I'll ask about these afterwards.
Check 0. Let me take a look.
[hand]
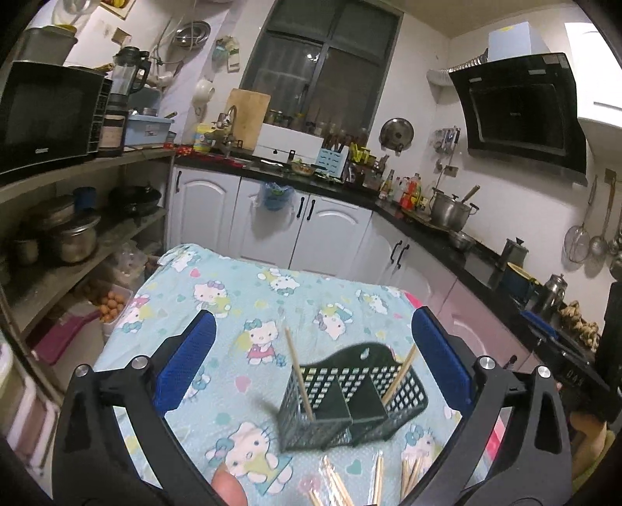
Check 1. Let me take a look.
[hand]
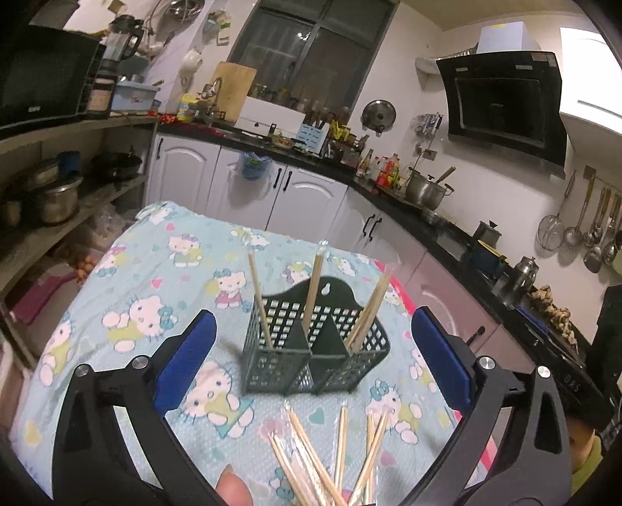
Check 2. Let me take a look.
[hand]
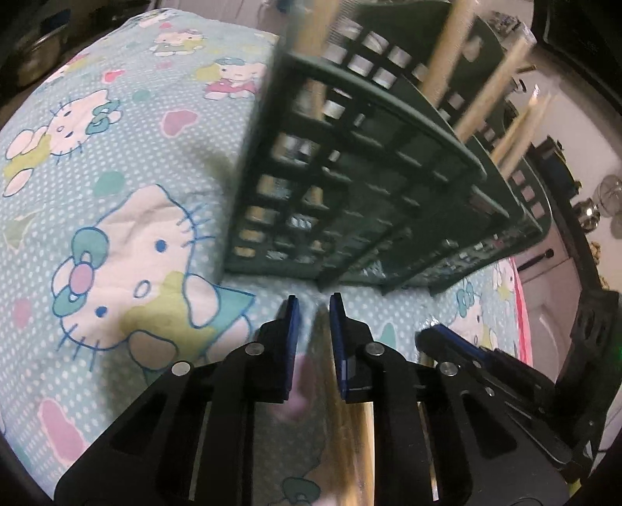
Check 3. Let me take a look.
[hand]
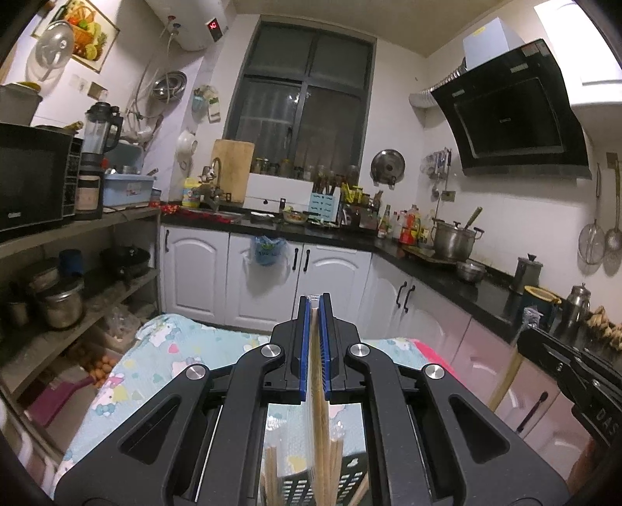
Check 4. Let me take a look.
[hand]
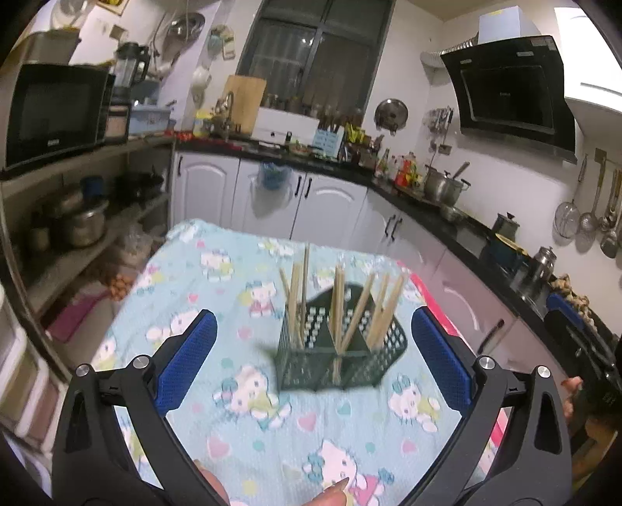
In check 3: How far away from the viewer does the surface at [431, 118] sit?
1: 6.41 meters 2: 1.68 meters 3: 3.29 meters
2

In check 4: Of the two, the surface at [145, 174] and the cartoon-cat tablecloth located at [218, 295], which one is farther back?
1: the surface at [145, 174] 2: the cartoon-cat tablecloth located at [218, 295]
1

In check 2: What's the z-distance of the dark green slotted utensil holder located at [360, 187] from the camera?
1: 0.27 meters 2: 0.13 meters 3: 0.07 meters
3

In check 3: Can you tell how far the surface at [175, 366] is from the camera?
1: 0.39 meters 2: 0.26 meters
1

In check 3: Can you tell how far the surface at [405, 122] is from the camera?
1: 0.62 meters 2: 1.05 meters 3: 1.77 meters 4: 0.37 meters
3

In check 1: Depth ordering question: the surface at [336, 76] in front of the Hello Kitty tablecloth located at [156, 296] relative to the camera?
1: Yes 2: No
2

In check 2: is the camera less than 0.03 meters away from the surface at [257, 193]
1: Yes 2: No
2

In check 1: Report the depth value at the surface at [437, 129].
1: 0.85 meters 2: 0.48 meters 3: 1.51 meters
3

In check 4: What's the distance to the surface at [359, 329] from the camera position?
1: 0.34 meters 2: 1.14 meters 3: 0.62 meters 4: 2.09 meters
1

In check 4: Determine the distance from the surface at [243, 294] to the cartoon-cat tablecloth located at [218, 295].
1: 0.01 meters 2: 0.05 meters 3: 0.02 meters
2

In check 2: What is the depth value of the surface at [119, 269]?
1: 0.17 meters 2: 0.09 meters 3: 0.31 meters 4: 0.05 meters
2

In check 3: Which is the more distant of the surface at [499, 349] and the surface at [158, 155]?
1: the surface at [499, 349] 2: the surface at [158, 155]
2

